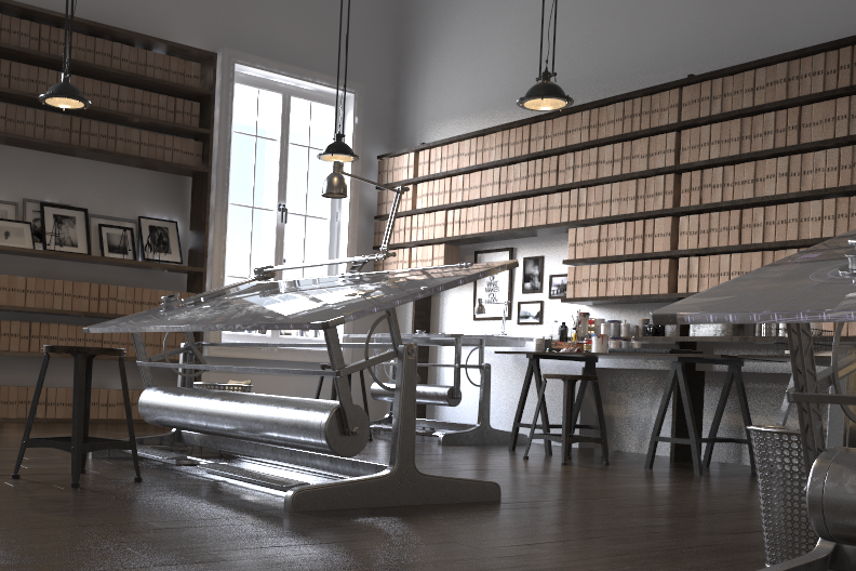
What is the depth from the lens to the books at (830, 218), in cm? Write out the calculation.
Opposite edges: (830, 198), (827, 237)
Actual size parallel to the image plane ~ 21.9 cm
Size in pixels = sqrt((830 - 827)**2 + (237 - 198)**2) = 39 px
Focal length ~ 960 px
Distance from the camera = focal length * actual size / size in pixels = 960 * 21.9 / 39 = 539.1 cm
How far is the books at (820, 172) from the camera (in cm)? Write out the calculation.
Opposite edges: (819, 150), (818, 189)
Actual size parallel to the image plane ~ 22.0 cm
Size in pixels = sqrt((819 - 818)**2 + (189 - 150)**2) = 39 px
Distance from the camera = focal length * actual size / size in pixels = 960 * 22.0 / 39 = 541.5 cm
